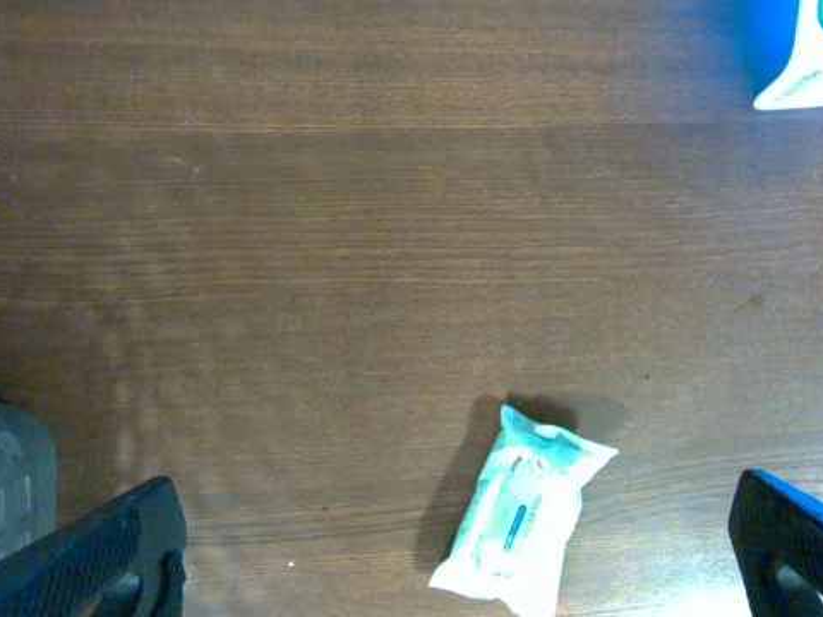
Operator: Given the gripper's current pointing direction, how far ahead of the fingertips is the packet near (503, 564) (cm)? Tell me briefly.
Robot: Close to 17 centimetres.
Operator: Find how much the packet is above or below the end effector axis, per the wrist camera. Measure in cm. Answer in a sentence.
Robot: That's 22 centimetres down, gripper frame.
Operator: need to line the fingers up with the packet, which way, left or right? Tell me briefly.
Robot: Should be right.
